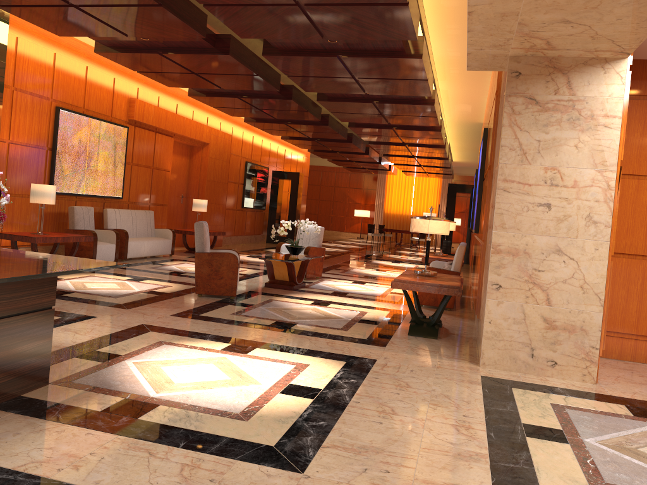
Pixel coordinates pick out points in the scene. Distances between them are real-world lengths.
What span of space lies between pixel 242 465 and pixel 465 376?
2468 mm

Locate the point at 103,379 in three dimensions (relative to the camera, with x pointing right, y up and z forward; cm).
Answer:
(-146, -106, 371)

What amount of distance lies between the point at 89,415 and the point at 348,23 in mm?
4614

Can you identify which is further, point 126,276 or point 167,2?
point 126,276

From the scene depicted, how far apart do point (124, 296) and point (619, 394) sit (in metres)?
5.32

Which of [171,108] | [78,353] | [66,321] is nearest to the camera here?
[78,353]

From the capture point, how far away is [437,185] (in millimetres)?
29143

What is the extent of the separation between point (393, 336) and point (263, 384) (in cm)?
227

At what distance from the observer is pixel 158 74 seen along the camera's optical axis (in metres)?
9.39

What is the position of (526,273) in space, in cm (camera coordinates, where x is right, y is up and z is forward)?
(175, -46, 483)

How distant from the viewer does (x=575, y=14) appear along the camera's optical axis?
3.82 metres

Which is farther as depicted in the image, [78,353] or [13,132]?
[13,132]

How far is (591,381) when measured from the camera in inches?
185

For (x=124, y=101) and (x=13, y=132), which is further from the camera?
(x=124, y=101)

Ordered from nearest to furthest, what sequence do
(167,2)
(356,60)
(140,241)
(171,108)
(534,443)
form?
1. (534,443)
2. (167,2)
3. (356,60)
4. (140,241)
5. (171,108)

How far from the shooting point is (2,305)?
10.2 feet

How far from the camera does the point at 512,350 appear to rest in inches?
191

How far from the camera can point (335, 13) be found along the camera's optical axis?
5760mm

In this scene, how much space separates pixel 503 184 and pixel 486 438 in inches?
92.0

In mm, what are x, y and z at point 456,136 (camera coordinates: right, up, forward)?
(4507, 2827, 18971)

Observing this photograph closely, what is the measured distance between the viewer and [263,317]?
6265mm

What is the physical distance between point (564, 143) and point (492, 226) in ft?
3.01

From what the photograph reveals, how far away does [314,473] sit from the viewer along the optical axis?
2645 millimetres
